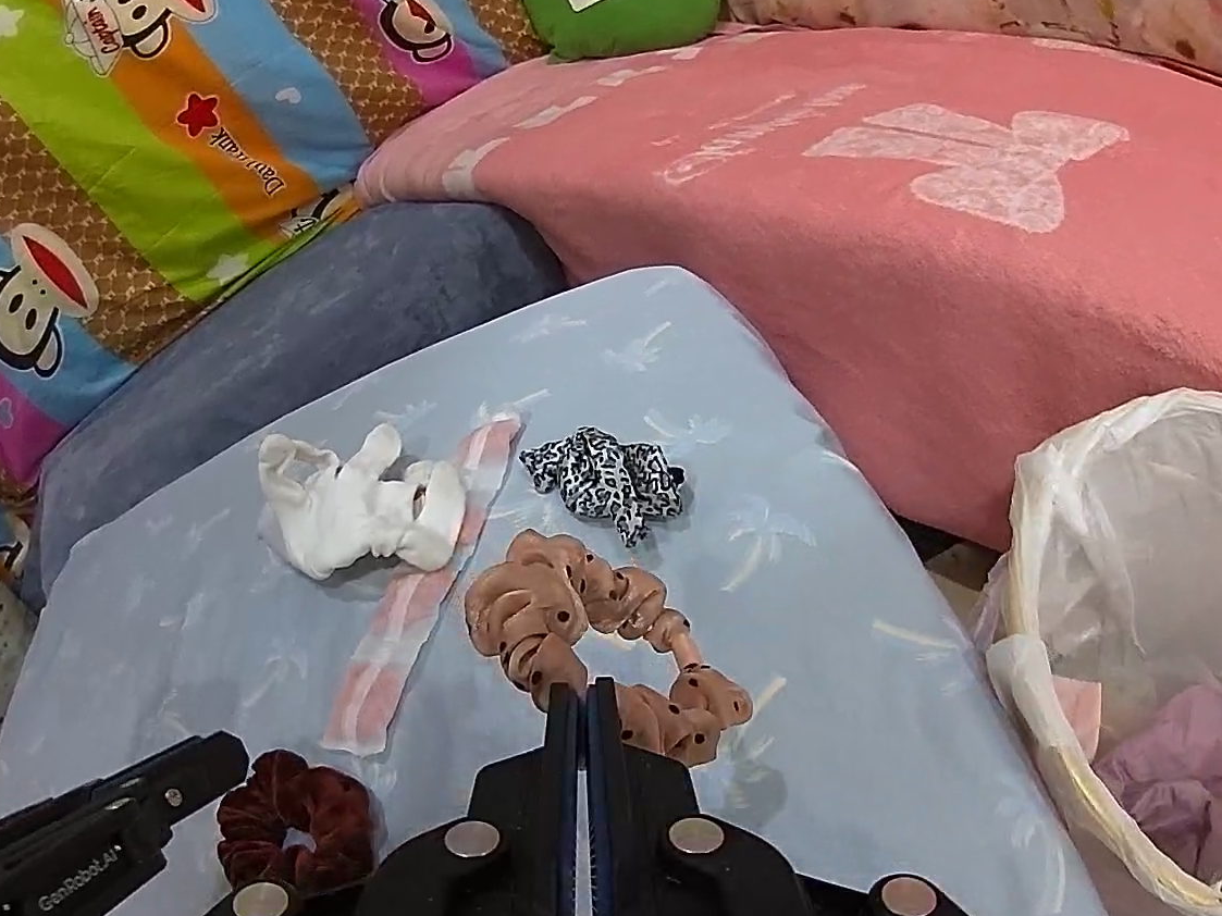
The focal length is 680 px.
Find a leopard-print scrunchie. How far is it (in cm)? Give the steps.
Position in the image: (612, 472)
Opposite edges: (580, 519), (624, 443)
Span in the image = √((624 − 580)² + (519 − 443)²) = 88 px
Real span ≈ 4.1 cm
Depth = focal length × real span ÷ span in the image = 680 × 4.1 ÷ 88 = 31.7 cm
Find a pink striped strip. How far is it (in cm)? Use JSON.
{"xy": [399, 652], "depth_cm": 30.3}
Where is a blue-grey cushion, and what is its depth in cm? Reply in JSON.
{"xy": [318, 304], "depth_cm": 73.1}
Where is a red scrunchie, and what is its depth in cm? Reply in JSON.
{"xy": [296, 820], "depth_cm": 24.9}
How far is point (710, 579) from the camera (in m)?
0.28
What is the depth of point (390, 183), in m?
0.89
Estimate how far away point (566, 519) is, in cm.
32.9
